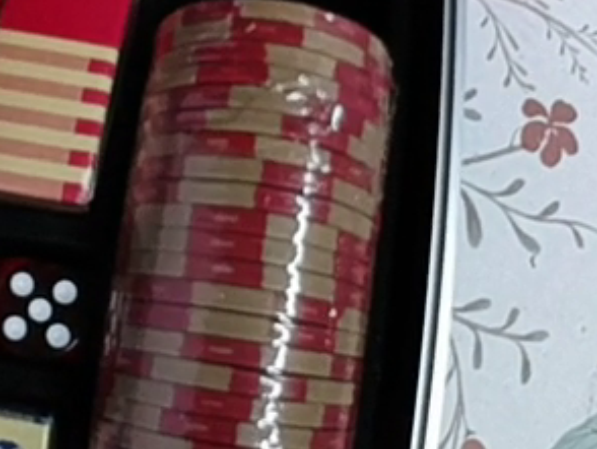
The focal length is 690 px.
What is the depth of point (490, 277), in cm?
14.5
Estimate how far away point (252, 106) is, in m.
0.092
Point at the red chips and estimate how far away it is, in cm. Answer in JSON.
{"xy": [250, 246], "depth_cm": 8.8}
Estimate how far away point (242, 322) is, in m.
0.086
